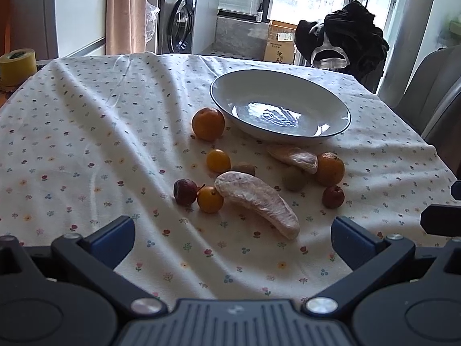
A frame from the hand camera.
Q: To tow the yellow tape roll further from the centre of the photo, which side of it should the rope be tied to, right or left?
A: Left.
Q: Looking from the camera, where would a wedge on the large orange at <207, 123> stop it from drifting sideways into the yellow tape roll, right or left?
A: Left.
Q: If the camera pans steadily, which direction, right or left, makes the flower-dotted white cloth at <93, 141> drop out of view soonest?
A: Right.
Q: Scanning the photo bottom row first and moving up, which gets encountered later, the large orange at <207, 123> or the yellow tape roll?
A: The yellow tape roll.
